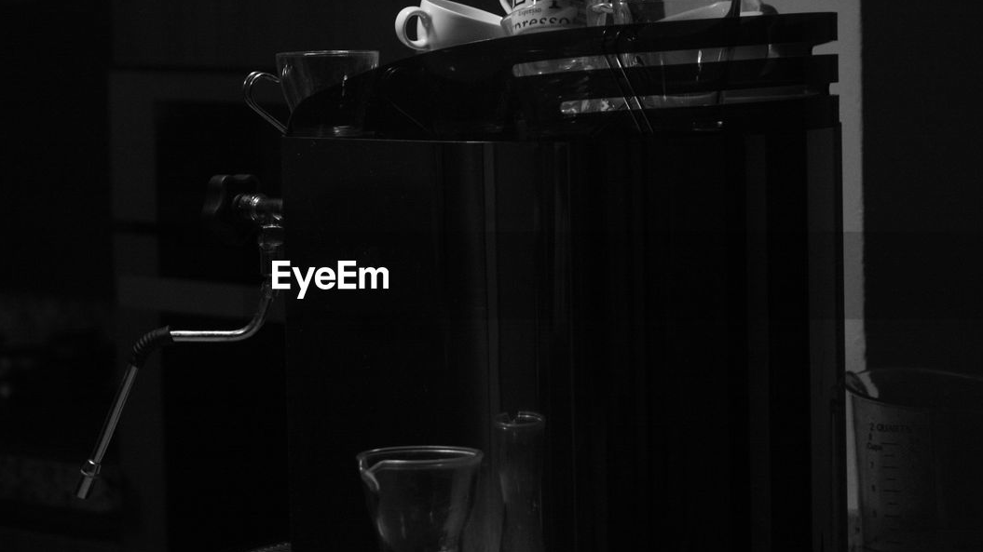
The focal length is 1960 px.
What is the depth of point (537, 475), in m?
1.221
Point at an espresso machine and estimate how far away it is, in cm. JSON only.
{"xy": [580, 323], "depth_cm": 120.7}
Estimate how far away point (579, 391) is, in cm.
121.2
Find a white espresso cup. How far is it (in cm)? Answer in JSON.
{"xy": [444, 23], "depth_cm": 134.0}
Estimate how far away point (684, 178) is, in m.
1.195
